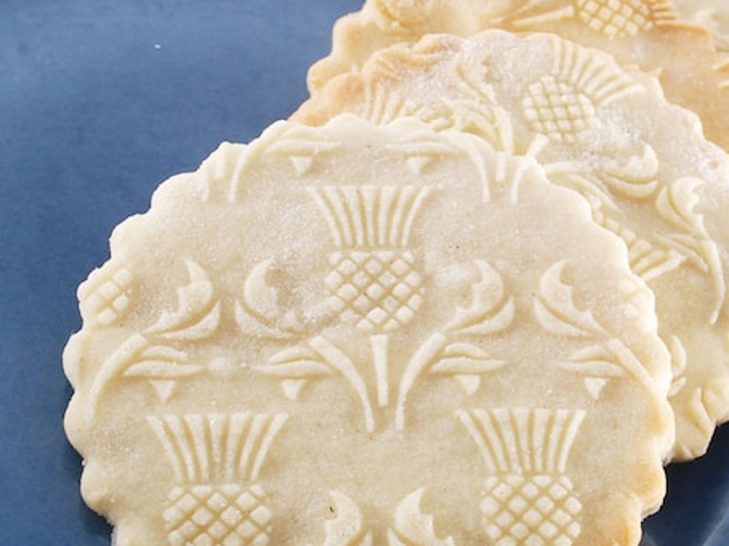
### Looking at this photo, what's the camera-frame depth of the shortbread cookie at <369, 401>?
26.1 centimetres

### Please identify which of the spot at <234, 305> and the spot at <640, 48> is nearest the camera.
The spot at <234, 305>

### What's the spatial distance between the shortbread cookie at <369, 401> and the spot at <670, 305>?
4.7 centimetres

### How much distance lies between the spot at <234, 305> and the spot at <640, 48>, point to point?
8.1 centimetres

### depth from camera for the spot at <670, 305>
28.5 centimetres

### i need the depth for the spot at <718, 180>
29.4 centimetres

